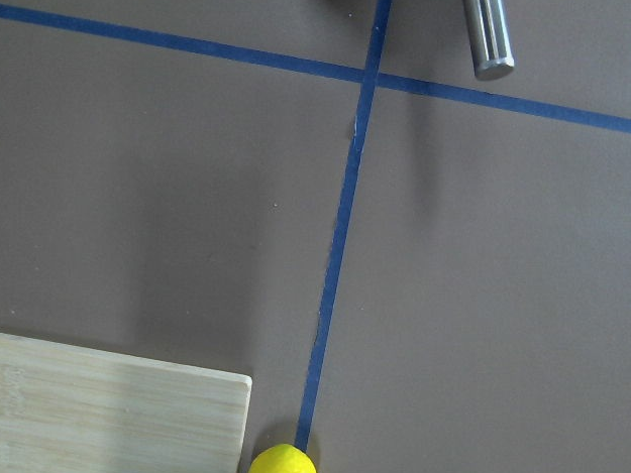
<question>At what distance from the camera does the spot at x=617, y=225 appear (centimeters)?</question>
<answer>34.7</answer>
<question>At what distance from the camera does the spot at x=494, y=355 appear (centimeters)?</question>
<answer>35.3</answer>
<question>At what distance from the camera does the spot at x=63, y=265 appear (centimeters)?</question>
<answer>35.0</answer>
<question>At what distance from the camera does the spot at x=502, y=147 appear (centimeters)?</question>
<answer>34.4</answer>
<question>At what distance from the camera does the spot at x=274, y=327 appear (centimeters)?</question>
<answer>35.2</answer>
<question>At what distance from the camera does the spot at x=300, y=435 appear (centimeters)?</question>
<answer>35.6</answer>
